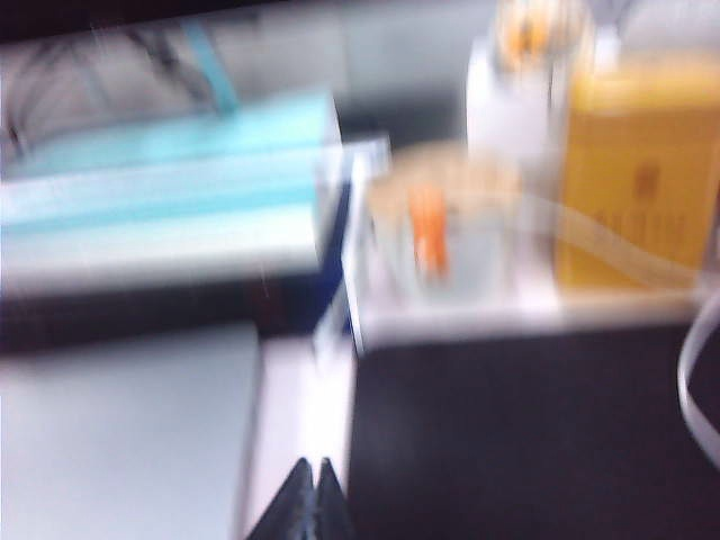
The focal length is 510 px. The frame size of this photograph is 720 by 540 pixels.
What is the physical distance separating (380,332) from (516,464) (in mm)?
122

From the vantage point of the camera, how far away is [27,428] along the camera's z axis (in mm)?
287

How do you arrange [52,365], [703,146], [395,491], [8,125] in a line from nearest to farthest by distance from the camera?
[395,491] → [703,146] → [52,365] → [8,125]

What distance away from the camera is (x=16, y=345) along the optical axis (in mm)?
358

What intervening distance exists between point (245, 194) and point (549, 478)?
0.243 metres

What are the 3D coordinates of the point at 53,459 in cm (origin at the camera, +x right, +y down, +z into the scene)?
(-16.3, 10.0, 26.7)

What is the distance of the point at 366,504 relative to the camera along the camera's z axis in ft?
0.783

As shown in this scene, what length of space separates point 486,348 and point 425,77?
0.314m

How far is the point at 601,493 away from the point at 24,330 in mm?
367

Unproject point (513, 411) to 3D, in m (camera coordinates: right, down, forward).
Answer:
(0.078, 0.075, 0.271)

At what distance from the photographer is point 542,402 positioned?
27.3 cm

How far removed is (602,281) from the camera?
1.110 ft

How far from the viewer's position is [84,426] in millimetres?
283

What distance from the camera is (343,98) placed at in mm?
526

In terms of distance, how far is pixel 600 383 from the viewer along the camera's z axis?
10.99 inches

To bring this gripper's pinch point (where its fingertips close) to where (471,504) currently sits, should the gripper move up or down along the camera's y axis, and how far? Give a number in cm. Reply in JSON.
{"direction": "down", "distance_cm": 6.9}

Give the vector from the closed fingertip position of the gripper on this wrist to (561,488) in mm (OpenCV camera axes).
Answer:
(97, 62, 137)

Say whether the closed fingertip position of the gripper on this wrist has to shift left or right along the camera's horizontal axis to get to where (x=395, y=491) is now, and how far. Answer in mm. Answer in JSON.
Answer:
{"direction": "right", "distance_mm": 23}

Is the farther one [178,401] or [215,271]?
[215,271]

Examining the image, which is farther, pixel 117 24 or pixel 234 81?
pixel 234 81

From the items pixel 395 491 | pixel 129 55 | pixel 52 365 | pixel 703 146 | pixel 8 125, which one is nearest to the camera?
pixel 395 491

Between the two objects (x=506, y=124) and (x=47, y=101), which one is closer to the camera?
(x=506, y=124)

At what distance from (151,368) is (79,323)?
0.076 m

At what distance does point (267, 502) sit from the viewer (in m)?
0.248

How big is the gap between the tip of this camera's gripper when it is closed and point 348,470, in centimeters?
17.2

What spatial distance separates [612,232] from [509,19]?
6.01 inches

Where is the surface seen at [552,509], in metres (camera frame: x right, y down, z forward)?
(0.082, 0.106, 0.225)
